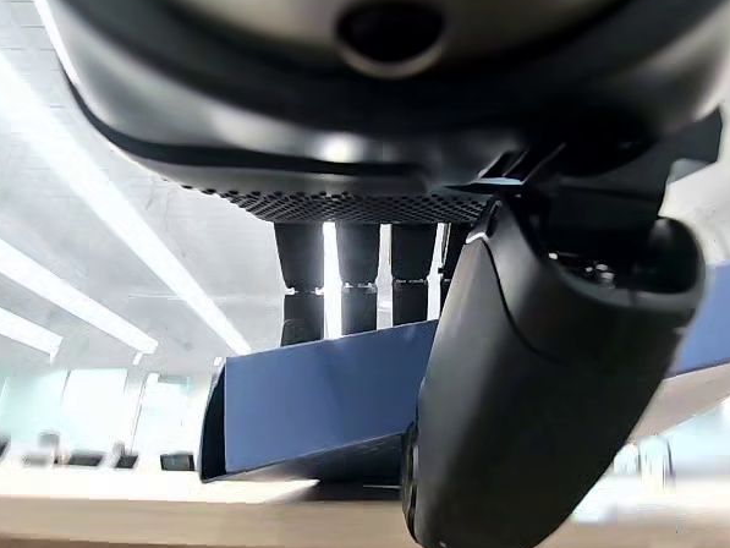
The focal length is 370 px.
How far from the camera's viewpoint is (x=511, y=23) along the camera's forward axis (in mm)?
43

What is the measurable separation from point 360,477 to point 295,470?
46 millimetres

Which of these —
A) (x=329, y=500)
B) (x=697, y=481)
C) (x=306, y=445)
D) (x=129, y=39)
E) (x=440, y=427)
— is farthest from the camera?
(x=697, y=481)

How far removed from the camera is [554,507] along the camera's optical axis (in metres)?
0.065

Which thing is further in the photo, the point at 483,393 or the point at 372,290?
the point at 372,290

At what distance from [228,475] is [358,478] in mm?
66

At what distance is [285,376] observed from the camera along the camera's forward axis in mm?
107

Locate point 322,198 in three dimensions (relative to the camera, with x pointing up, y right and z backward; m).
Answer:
(0.015, -0.009, -0.078)

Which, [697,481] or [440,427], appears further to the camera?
[697,481]

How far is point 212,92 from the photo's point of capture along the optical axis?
0.164ft

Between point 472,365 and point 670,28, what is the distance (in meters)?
0.049

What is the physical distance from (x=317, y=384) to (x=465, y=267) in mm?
63

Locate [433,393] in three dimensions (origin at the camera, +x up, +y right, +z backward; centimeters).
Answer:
(-2.3, 1.3, -7.1)

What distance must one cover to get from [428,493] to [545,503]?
23 millimetres

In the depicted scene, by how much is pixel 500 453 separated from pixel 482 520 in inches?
0.78

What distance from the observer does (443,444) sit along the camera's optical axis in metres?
0.069

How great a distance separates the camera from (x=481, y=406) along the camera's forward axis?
59 millimetres

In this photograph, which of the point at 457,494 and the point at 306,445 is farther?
the point at 306,445

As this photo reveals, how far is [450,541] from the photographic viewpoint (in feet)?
0.246

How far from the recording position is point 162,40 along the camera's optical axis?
0.045 m

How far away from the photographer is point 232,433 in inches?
3.97

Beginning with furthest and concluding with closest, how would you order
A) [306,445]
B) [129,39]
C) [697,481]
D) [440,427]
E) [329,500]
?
[697,481] → [329,500] → [306,445] → [440,427] → [129,39]

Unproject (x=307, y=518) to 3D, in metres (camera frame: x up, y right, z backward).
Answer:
(-0.093, -0.022, -0.139)
